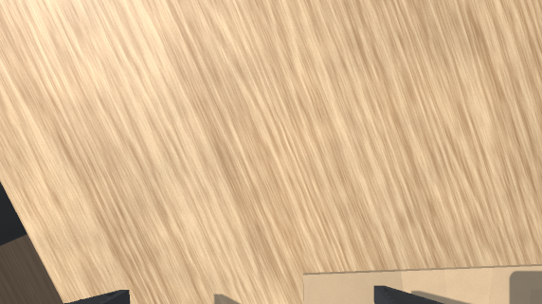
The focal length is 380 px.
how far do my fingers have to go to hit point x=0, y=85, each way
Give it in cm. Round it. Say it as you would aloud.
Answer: left by fourteen centimetres, up by nine centimetres, forward by five centimetres
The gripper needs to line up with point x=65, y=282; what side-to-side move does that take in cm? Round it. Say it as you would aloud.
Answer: left by eleven centimetres
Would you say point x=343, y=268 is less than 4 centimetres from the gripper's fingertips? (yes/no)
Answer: no
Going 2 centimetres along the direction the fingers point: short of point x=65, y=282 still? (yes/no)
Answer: yes
